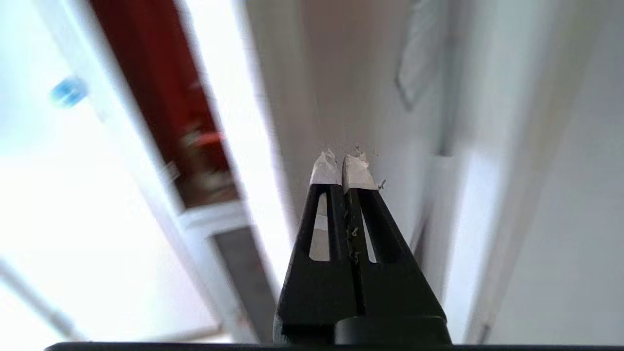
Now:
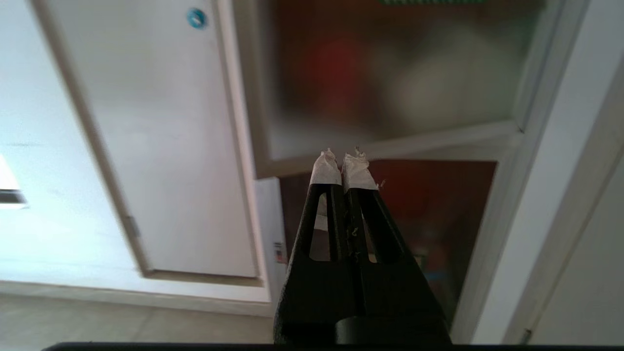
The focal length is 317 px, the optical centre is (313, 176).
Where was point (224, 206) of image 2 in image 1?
[165, 274]
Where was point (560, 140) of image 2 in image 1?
[484, 164]
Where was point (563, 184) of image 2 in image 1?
[494, 206]
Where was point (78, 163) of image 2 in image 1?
out of view
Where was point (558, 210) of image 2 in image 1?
[494, 229]
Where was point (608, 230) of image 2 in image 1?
[540, 249]
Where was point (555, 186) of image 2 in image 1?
[488, 207]
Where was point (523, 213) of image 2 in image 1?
[463, 225]
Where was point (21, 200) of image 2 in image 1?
out of view
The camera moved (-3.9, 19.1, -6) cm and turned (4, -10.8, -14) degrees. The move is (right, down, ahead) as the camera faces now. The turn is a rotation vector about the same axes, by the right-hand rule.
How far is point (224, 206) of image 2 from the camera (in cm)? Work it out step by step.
In image 1: (165, 274)
Lens distortion: small
Corrected for the turn = (165, 274) rotated by (-4, 10.8, 14) degrees = (210, 261)
Shift in y = 261 − 206 = 55 px
Pixels from centre = 261 − 176 = 85 px
Depth = (focal length × move down − pixels from centre × move ahead) ÷ shift = (317 × 19.1 − 85 × (-6)) ÷ 55 = (6054.7 − (-510)) ÷ 55 = 6564.7 ÷ 55 = 119.4 cm
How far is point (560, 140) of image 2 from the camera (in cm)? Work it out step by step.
In image 1: (484, 164)
Lens distortion: small
Corrected for the turn = (484, 164) rotated by (-4, 10.8, 14) degrees = (566, 241)
Shift in y = 241 − 140 = 101 px
Pixels from centre = 241 − 176 = 65 px
Depth = (focal length × move down − pixels from centre × move ahead) ÷ shift = (317 × 19.1 − 65 × (-6)) ÷ 101 = (6054.7 − (-390)) ÷ 101 = 6444.7 ÷ 101 = 63.8 cm
